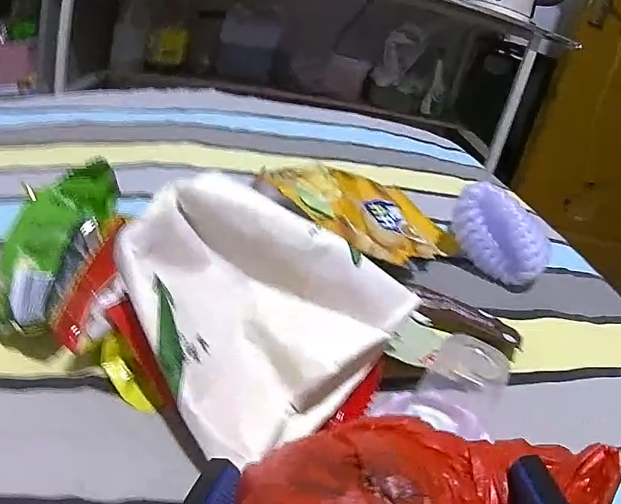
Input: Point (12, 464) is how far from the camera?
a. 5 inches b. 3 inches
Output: a
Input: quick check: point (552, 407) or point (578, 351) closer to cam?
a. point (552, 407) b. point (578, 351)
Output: a
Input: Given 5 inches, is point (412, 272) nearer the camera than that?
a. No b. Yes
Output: a
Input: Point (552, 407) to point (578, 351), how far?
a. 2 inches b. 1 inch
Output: a
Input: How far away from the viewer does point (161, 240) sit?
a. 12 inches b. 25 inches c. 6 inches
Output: c
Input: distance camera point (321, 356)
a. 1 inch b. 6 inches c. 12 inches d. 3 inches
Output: b
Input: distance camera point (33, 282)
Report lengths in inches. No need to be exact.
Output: 6 inches.
